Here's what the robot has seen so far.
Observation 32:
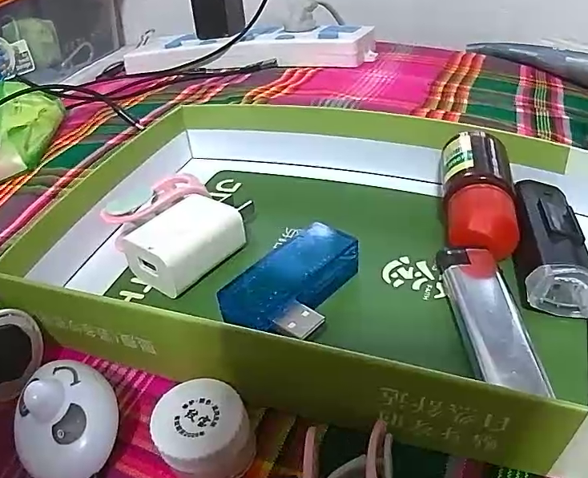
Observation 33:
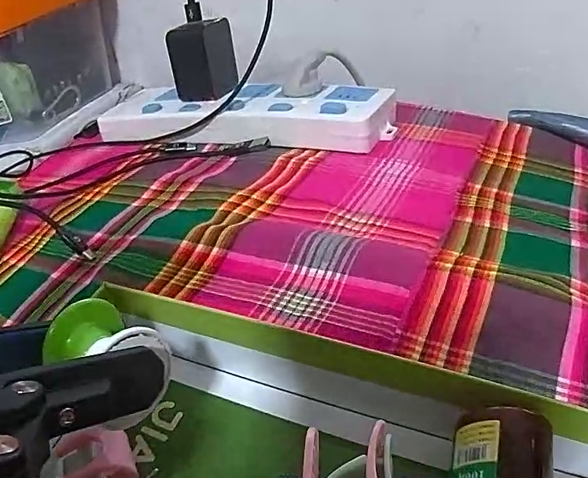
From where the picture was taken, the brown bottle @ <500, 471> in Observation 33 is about 11 centimeters away.
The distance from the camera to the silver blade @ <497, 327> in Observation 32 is 15 centimeters.
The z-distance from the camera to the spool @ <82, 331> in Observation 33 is 15 centimeters.
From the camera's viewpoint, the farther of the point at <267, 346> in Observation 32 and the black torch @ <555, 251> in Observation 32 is the black torch @ <555, 251> in Observation 32.
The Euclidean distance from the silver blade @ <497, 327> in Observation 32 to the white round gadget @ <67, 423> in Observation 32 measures 13 centimeters.
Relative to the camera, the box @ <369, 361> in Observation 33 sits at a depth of 15 centimeters.
